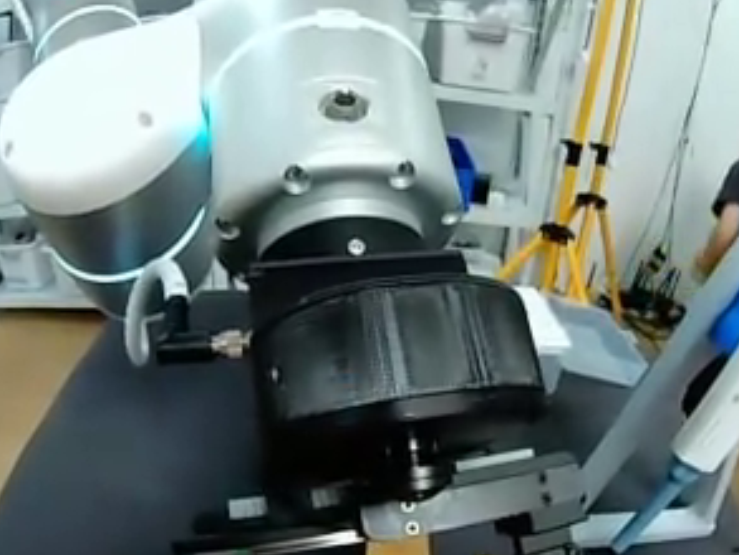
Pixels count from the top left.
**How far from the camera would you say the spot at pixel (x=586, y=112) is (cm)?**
153.2

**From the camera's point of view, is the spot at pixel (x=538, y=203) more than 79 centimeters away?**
yes

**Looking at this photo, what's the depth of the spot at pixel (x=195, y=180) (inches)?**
9.9

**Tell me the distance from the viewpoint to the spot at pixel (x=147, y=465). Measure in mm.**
420

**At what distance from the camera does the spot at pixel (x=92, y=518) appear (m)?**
0.360

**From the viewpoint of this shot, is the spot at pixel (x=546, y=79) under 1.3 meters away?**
no

